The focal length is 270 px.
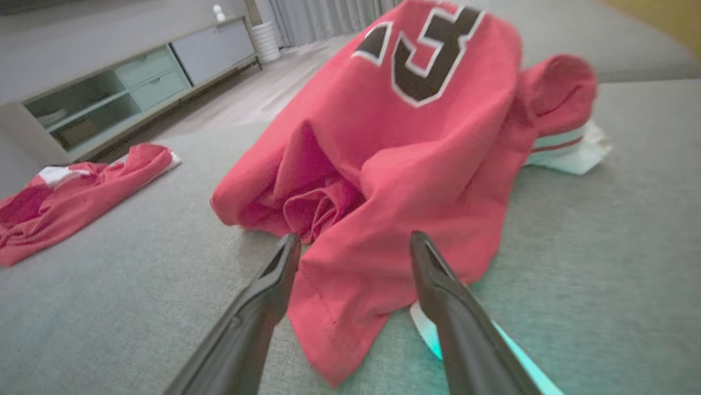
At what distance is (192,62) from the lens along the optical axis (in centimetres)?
200.3

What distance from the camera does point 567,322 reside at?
10.6 centimetres

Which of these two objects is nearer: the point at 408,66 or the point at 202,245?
the point at 408,66

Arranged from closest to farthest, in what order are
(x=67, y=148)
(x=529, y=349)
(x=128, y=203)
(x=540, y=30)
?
(x=529, y=349) → (x=128, y=203) → (x=540, y=30) → (x=67, y=148)

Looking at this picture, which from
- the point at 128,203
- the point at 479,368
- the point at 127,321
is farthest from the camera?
the point at 128,203

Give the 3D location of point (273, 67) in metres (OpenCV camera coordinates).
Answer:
(-0.785, -1.548, 2.723)

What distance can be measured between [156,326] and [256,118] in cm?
167.8

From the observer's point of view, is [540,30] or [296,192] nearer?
[296,192]

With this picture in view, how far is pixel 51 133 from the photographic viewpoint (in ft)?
4.754

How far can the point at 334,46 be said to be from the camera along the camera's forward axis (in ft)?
9.096

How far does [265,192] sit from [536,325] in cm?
15.4

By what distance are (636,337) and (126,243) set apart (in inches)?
13.19

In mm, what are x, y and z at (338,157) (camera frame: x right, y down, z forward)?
(-6, -32, 137)

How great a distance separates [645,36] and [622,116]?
0.387m

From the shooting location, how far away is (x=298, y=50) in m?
3.140

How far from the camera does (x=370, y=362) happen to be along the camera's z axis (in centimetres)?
11.5

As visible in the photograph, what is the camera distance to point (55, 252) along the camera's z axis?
259 mm

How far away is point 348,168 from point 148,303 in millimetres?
159

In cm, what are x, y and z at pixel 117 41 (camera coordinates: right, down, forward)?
(-166.9, -127.1, 184.2)

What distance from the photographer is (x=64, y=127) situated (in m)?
1.517

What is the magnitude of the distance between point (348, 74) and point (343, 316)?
4.64 inches

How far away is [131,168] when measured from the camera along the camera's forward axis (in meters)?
0.318

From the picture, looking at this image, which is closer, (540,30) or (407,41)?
(407,41)
